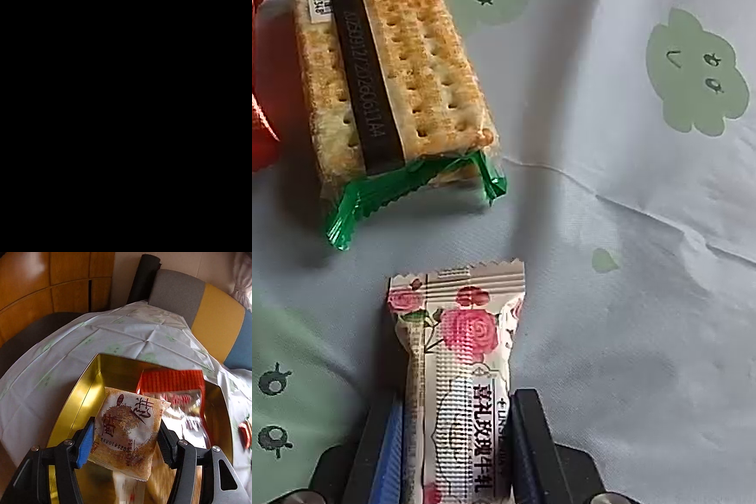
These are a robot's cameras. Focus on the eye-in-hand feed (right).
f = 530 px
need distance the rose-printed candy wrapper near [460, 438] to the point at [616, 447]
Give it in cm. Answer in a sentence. Going straight from the rose-printed candy wrapper near [460, 438] to the point at [616, 447] covers 4.1 centimeters.
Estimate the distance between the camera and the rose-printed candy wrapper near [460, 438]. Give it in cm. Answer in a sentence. The rose-printed candy wrapper near [460, 438] is at a depth of 10.9 centimeters.
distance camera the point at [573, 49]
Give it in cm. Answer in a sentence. The point at [573, 49] sits 17.7 centimeters from the camera.
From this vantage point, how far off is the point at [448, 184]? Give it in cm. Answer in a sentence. The z-distance from the camera to the point at [448, 184] is 14.5 centimeters.
